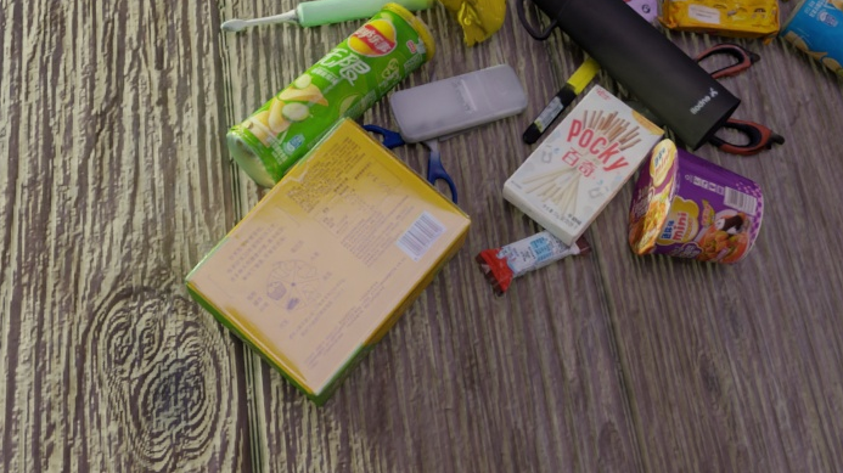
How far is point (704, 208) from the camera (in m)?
1.007
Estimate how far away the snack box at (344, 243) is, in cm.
100.0
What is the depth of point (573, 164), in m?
1.069
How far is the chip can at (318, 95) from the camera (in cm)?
107.9
